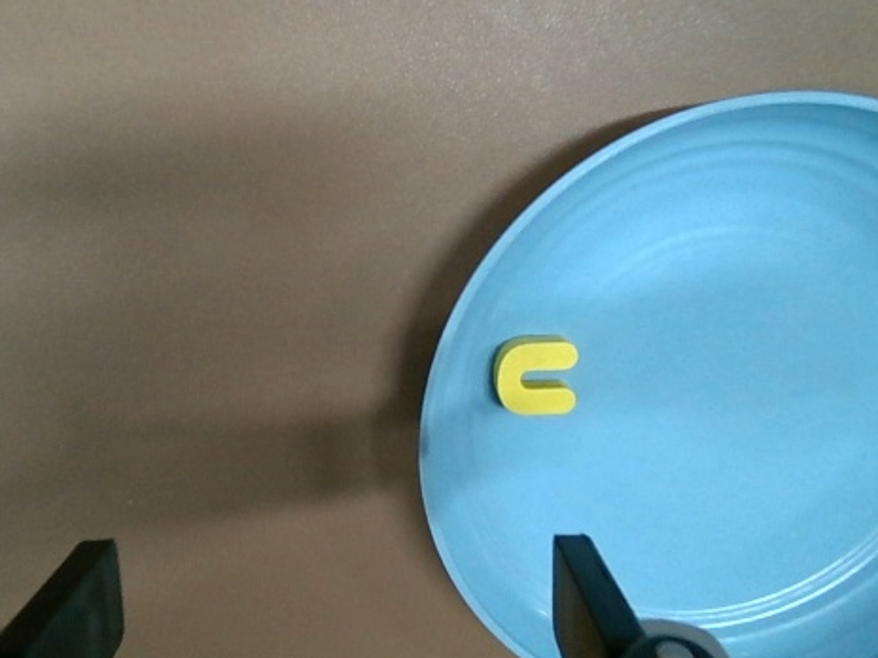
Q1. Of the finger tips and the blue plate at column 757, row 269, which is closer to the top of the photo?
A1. The blue plate at column 757, row 269

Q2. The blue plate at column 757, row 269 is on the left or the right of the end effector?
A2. Right

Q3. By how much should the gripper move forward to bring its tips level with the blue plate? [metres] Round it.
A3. 0.06 meters

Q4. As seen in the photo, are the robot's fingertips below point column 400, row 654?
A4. No

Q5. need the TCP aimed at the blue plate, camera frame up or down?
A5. Up

